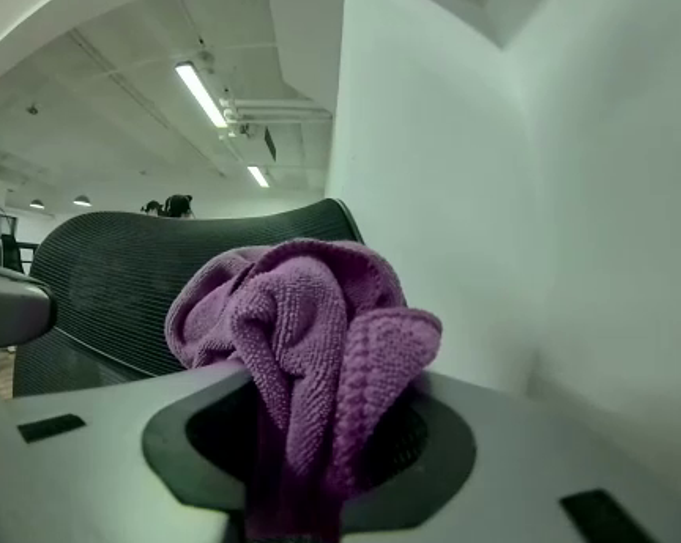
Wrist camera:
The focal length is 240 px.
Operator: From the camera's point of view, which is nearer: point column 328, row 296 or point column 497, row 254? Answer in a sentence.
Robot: Point column 328, row 296 sits closer.
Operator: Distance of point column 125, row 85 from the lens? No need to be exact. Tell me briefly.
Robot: 73 in or so.
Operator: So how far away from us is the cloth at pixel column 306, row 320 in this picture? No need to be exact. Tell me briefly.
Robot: About 3 in.
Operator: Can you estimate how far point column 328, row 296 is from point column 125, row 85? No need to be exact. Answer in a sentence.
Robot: They're about 164 in apart.
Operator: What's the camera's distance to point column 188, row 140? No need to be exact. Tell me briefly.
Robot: Close to 139 in.
